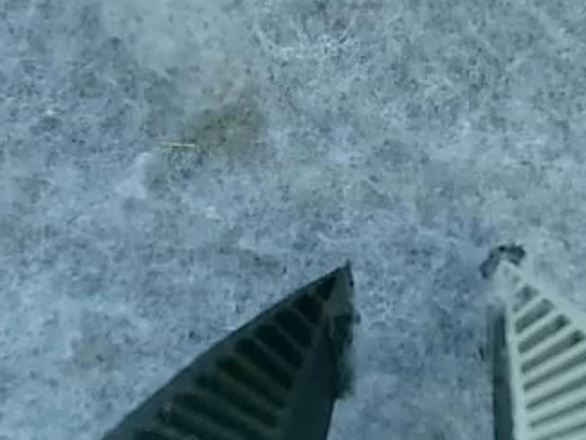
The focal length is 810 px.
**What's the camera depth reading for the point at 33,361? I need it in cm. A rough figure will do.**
15

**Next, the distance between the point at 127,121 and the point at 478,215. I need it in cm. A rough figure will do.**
6

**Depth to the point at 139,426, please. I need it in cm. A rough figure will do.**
10

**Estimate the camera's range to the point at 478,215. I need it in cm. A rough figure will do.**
13

